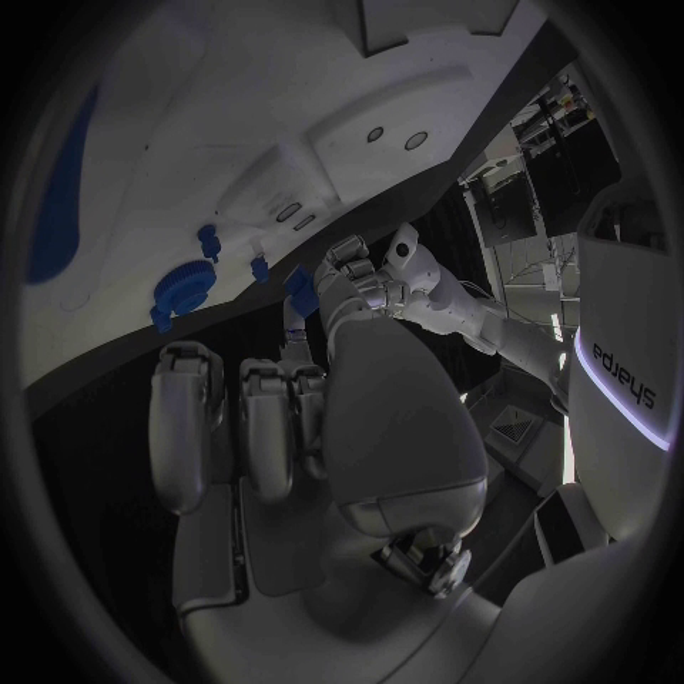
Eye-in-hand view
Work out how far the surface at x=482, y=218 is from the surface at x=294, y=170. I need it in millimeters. Around 1764 millimetres
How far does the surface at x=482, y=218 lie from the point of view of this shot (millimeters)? Around 1175 millimetres
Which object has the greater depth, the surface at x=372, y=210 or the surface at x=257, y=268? The surface at x=372, y=210
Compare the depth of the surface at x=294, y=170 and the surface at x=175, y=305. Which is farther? The surface at x=175, y=305
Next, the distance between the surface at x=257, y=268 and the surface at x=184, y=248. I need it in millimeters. Around 106 millimetres
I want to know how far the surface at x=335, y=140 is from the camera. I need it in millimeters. Around 91 millimetres
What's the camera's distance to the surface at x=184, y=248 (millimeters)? Around 107 millimetres
